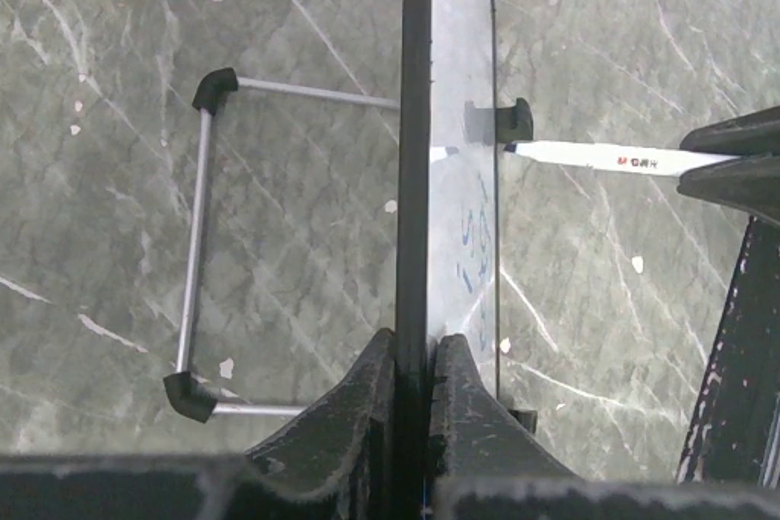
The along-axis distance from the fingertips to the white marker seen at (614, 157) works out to 11 cm.
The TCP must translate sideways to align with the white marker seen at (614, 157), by 7 cm right.
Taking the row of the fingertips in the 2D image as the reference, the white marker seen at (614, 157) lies above it.
